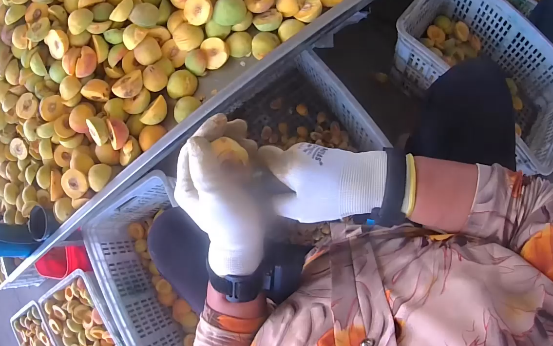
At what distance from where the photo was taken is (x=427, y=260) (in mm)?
249

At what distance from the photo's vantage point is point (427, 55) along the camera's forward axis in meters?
0.59

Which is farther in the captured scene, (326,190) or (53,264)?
(53,264)

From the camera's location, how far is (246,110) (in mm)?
983

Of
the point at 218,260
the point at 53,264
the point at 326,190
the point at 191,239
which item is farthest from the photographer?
the point at 53,264

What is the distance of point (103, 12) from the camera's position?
48.1 cm

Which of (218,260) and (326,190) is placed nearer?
(326,190)

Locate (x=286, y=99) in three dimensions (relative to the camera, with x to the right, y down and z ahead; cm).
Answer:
(3.6, -23.1, 92.7)

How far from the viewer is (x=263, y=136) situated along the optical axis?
0.93m

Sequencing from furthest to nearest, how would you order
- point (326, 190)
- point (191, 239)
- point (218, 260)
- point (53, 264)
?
point (53, 264)
point (191, 239)
point (218, 260)
point (326, 190)

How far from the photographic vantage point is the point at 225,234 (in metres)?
0.29

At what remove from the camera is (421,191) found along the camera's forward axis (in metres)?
0.26

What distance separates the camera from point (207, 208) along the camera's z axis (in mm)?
283

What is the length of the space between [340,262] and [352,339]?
10.9 centimetres

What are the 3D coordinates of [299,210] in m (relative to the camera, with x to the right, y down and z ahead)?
(0.023, 0.038, 0.299)

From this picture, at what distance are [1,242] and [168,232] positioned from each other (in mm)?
525

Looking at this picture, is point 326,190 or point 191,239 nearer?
point 326,190

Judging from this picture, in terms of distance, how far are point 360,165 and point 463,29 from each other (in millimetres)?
854

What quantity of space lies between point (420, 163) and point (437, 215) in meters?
0.05

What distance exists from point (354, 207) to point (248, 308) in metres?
0.16

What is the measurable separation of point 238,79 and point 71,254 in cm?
79.9

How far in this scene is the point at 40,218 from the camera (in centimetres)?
58.9

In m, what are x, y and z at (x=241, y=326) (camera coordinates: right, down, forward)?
(-0.034, 0.176, 0.310)
